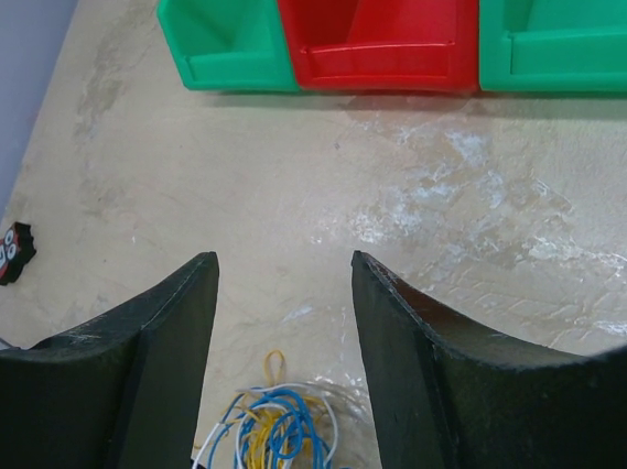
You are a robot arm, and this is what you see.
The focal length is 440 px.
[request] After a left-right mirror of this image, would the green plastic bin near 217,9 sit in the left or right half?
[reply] Right.
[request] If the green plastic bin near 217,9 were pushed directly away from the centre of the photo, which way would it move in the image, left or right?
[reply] Left.
